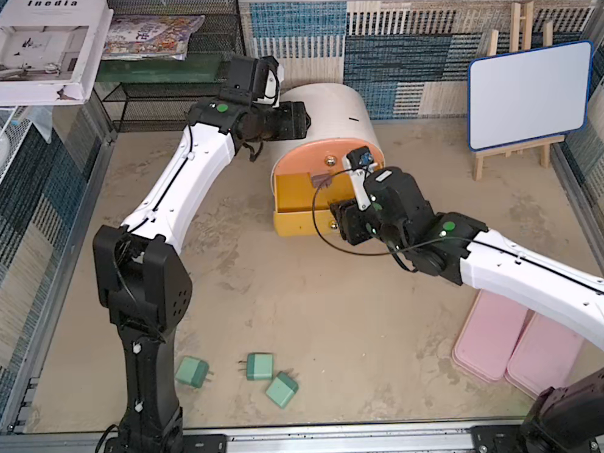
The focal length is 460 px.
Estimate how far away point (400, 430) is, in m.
0.792
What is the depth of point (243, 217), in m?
1.055
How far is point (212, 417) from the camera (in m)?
0.799
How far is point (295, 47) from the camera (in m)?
1.097
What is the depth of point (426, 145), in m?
1.192
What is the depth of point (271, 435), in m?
0.787
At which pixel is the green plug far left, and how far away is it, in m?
(194, 372), 0.820 m
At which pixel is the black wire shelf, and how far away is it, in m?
(137, 95), 1.179 m
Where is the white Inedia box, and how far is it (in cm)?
(40, 47), 76.4 cm
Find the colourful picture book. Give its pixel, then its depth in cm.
(154, 37), 85.6 cm
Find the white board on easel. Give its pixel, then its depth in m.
(523, 97), 1.017 m
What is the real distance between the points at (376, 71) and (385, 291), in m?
0.539
